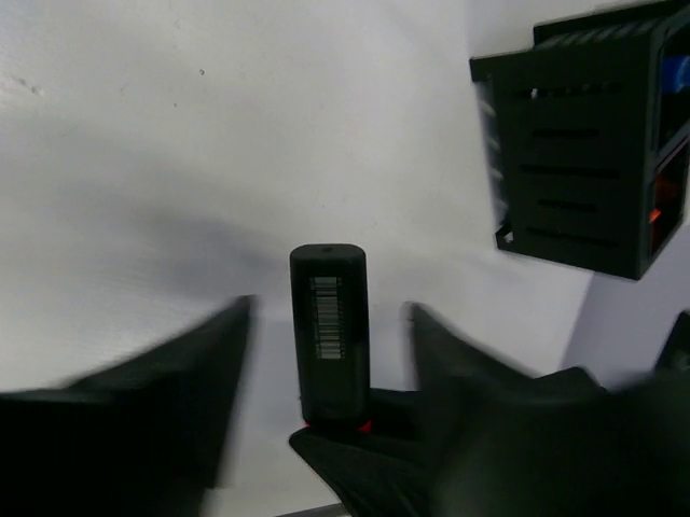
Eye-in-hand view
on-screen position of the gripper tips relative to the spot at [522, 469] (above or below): above
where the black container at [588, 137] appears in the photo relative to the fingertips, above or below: above
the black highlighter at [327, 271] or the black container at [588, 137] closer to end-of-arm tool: the black highlighter
